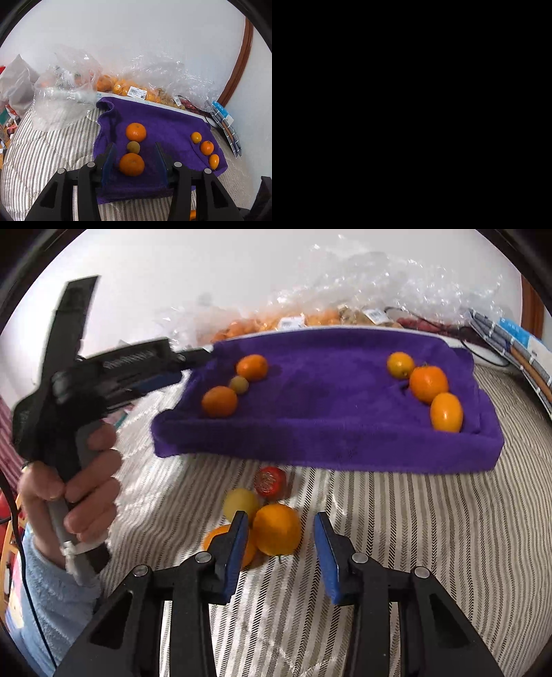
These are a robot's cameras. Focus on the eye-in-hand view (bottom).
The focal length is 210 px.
Input: What's the straight distance from the orange near (x=276, y=529) over to the purple towel near (x=331, y=422)?
Output: It comes to 79mm.
Input: Nearer to camera: the purple towel near (x=331, y=422), or the orange near (x=276, y=529)?
Output: The orange, I think.
Input: Checking: how far is the point at (x=267, y=401) from the point at (x=408, y=455)?
Output: Best guess: 157mm.
Input: In this picture, how far from the camera is the point at (x=408, y=455)?
Output: 133mm.
